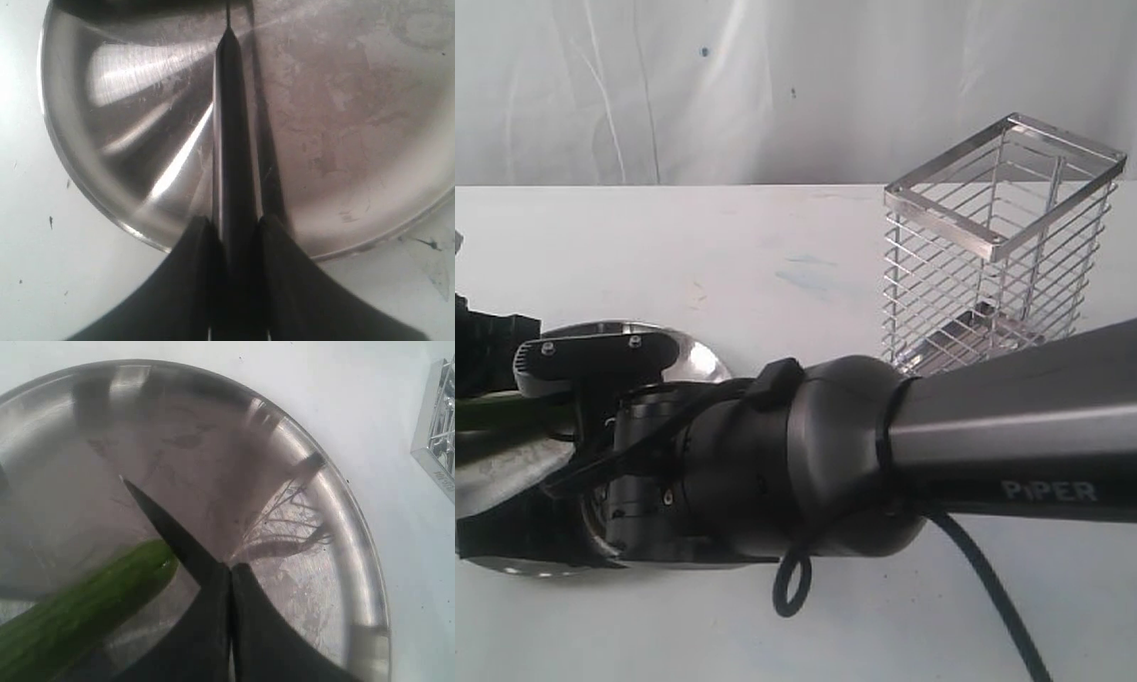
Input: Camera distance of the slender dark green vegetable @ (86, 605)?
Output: 5.2 in.
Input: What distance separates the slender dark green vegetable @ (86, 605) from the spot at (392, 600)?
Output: 8.9 in.
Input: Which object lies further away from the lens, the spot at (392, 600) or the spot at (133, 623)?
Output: The spot at (392, 600).
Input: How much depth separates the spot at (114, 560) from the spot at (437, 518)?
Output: 7.1 in.
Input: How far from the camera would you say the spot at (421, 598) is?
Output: 11.3 in.
